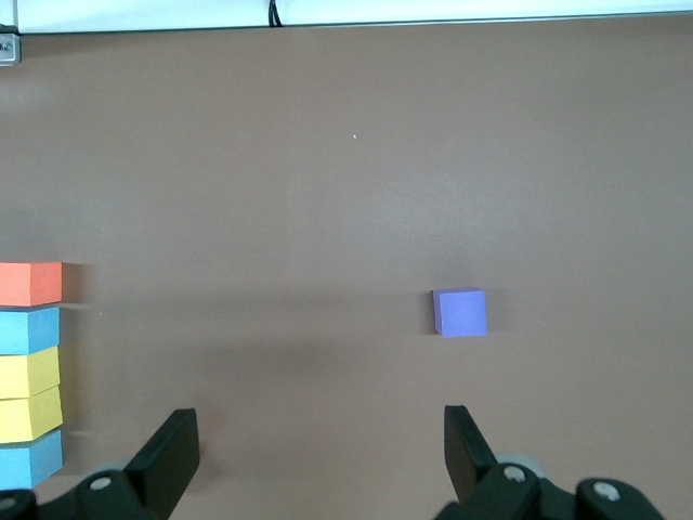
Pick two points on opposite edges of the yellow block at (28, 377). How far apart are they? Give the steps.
Physical span ≈ 5.8 cm
Endpoints: (25, 356), (32, 395)
Apparent span = √((32 − 25)² + (395 − 356)²) = 40 px
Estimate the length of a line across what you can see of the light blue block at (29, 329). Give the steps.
Physical span ≈ 6.5 cm
Endpoints: (29, 308), (29, 353)
Apparent span = 353 − 308 = 45 px
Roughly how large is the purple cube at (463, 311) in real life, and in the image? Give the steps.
Physical span ≈ 6.4 cm
Endpoints: (435, 314), (484, 310)
Apparent span = √((484 − 435)² + (314 − 310)²) = 49 px
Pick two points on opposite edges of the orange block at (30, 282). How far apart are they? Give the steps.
Physical span ≈ 5.9 cm
Endpoints: (30, 263), (30, 306)
Apparent span = 306 − 263 = 43 px
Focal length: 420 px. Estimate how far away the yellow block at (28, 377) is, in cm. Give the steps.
Depth = focal length × physical span ÷ apparent span = 420 × 5.8 ÷ 40 = 60.9 cm
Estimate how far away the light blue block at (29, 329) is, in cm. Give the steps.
Depth = focal length × physical span ÷ apparent span = 420 × 6.5 ÷ 45 = 60.7 cm
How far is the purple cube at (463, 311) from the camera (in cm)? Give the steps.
Depth = focal length × physical span ÷ apparent span = 420 × 6.4 ÷ 49 = 54.9 cm
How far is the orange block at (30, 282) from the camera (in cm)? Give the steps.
Depth = focal length × physical span ÷ apparent span = 420 × 5.9 ÷ 43 = 57.6 cm
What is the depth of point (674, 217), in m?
0.594
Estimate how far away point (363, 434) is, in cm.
62.8
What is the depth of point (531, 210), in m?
0.604
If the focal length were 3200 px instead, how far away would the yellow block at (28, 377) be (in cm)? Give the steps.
Depth = focal length × physical span ÷ apparent span = 3200 × 5.8 ÷ 40 = 464.0 cm
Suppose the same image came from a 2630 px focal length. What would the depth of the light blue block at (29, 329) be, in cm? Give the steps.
Depth = focal length × physical span ÷ apparent span = 2630 × 6.5 ÷ 45 = 379.9 cm
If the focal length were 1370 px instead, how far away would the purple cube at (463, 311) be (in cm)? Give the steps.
Depth = focal length × physical span ÷ apparent span = 1370 × 6.4 ÷ 49 = 178.9 cm
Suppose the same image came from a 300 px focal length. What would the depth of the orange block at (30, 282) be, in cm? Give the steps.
Depth = focal length × physical span ÷ apparent span = 300 × 5.9 ÷ 43 = 41.2 cm
